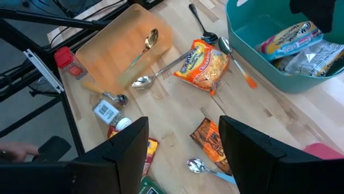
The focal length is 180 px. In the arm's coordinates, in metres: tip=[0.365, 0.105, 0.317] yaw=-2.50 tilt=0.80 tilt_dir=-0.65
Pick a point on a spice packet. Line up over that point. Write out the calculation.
Spice packet: pixel (211, 141)
Going straight down, the gripper lands at: (214, 158)
Gap right in the picture ≈ -0.002 m
Gap up in the picture ≈ 0.036 m
Picture right, in the arm's axes = (cos(yaw), sin(yaw)) = (cos(-2.50), sin(-2.50)) = (-0.801, -0.598)
Picture up, in the arm's axes = (-sin(yaw), cos(yaw)) = (0.598, -0.801)
Move = gap right · picture right + gap up · picture up = -0.002 · (-0.801, -0.598) + 0.036 · (0.598, -0.801) = (0.023, -0.028) m
Goal = tip + move = (0.365, 0.105) + (0.023, -0.028) = (0.388, 0.077) m
Length of the move = √(0.023² + (-0.028)²) = 0.036 m
Lined up already (within 0.02 m)? 0.036 ≥ 0.02, so no
